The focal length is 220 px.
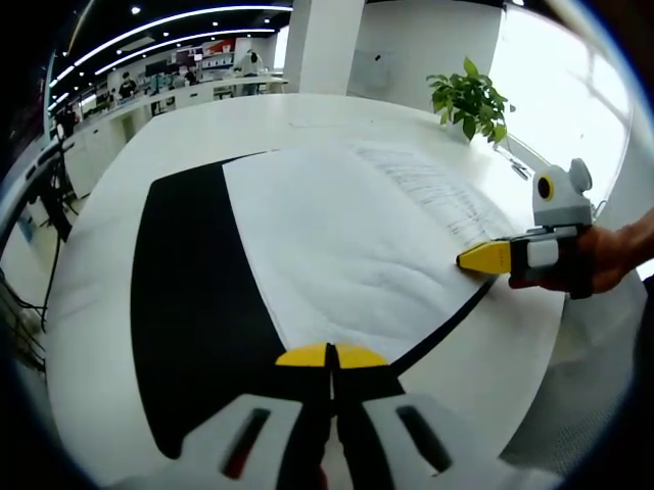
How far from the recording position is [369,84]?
8.473ft

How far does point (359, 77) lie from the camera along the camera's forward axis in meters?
2.64

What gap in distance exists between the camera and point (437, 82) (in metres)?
0.64

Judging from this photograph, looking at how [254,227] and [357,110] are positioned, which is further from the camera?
[357,110]

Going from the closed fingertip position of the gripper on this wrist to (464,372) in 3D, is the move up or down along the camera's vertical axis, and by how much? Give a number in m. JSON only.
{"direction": "down", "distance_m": 0.035}

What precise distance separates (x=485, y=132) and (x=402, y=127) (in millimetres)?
496

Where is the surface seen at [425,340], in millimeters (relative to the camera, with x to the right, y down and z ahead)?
(68, 67, 131)

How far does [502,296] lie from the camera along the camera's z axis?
0.17 meters

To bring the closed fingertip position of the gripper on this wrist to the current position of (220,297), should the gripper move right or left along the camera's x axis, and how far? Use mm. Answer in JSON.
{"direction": "left", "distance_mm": 80}

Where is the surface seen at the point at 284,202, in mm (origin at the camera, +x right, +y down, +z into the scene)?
(-46, -43, 212)

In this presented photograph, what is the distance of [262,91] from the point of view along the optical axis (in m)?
3.82

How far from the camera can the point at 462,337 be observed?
0.14m

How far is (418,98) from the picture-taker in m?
2.12

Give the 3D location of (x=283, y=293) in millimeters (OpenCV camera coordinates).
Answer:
(-32, 33, 143)

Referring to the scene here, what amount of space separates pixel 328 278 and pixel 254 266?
0.183ft

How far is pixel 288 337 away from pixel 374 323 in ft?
0.18

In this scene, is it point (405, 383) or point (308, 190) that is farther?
point (308, 190)

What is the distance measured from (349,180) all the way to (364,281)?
0.14 metres

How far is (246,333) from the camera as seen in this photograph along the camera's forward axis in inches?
4.75

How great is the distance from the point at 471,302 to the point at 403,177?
19.1 cm

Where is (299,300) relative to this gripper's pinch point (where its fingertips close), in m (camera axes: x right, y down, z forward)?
(-0.023, -0.021, 0.025)

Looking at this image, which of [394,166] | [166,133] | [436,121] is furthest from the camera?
[436,121]

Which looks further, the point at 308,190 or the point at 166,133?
the point at 166,133

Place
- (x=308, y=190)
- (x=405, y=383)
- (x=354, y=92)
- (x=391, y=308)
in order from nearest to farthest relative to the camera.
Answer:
(x=405, y=383) → (x=391, y=308) → (x=308, y=190) → (x=354, y=92)

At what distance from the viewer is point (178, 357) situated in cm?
9.8

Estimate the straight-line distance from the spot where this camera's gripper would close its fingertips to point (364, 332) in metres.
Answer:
0.02

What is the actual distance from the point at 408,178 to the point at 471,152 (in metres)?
0.54
